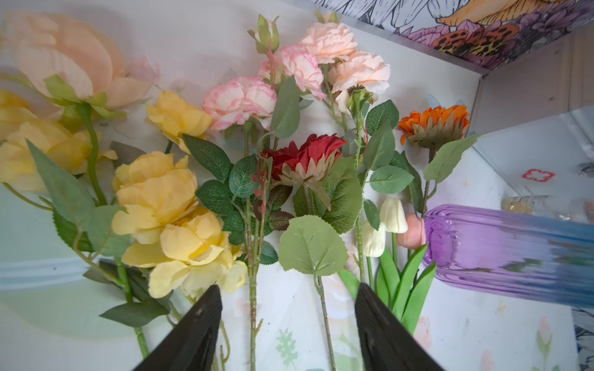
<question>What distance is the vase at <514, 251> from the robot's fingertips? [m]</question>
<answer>0.264 meters.</answer>
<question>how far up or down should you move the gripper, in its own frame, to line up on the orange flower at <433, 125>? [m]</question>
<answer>Up 0.024 meters.</answer>
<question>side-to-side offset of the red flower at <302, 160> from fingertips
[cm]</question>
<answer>Right 1.0 centimeters.</answer>
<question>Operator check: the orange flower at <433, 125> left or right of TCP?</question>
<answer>Right.</answer>
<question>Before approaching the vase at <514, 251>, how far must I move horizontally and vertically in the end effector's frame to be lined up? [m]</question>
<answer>Right 0.233 meters, down 0.073 meters.</answer>
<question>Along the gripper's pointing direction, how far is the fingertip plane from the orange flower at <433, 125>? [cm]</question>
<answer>21.1 centimeters.</answer>
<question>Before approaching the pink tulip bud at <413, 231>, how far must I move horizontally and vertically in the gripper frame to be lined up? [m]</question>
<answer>Right 0.157 meters, down 0.088 meters.</answer>
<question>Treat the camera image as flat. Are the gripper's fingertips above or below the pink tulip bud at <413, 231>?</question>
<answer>Below.</answer>
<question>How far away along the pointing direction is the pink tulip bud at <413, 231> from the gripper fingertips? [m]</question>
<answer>0.147 meters.</answer>
